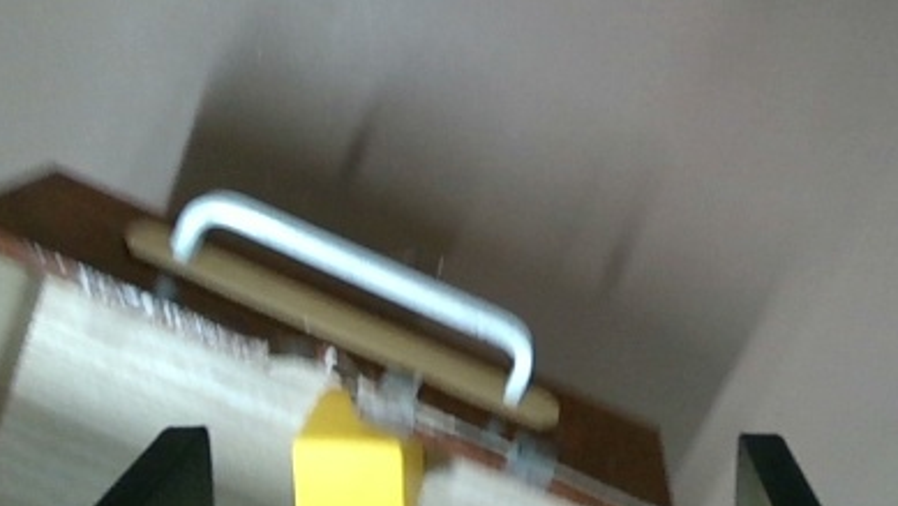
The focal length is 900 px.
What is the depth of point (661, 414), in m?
0.56
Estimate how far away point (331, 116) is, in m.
0.53
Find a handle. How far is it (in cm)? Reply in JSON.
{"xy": [236, 213], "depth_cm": 39.4}
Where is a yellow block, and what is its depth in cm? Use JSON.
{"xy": [358, 474], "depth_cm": 39.4}
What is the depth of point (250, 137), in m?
0.54
